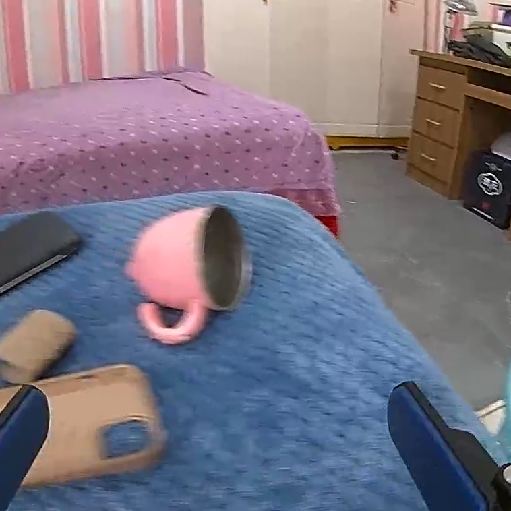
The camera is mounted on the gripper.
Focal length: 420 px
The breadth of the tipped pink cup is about 9.3 cm.
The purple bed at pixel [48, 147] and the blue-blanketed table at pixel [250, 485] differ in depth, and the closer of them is the blue-blanketed table.
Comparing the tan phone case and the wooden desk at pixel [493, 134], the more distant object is the wooden desk.
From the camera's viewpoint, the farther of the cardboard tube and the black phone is the black phone.
